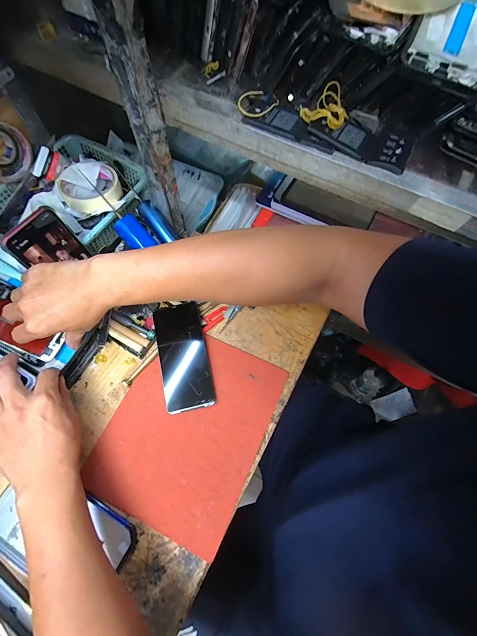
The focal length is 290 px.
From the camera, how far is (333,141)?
0.977ft

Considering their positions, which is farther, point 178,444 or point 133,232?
point 133,232

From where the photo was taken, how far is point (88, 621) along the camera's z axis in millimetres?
241

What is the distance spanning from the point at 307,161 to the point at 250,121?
0.247ft

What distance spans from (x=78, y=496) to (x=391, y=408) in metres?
0.893

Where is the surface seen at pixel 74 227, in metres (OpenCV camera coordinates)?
(-0.270, -0.148, 0.479)

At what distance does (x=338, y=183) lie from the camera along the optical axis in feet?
1.043

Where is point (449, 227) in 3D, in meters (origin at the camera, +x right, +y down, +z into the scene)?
(0.214, -0.092, 0.295)

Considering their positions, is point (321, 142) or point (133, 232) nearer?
point (321, 142)

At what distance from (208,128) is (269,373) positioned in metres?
0.332

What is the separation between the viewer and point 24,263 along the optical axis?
37.3 centimetres

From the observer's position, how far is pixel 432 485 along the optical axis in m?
0.233

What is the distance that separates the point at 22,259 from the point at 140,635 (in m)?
0.415

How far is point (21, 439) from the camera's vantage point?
0.309 metres

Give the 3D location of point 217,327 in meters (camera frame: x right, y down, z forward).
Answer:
(-0.033, 0.016, 0.470)

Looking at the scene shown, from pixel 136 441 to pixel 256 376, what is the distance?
19.0cm

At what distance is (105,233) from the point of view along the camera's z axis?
0.486 m

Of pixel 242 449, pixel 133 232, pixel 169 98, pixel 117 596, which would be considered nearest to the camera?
pixel 117 596

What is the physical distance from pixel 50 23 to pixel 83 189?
19.9cm

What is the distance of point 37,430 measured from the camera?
0.315 m

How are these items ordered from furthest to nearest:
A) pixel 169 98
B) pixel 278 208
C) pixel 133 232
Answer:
pixel 278 208, pixel 133 232, pixel 169 98

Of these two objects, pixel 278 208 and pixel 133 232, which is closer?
pixel 133 232

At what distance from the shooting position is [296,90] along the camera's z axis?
320 mm
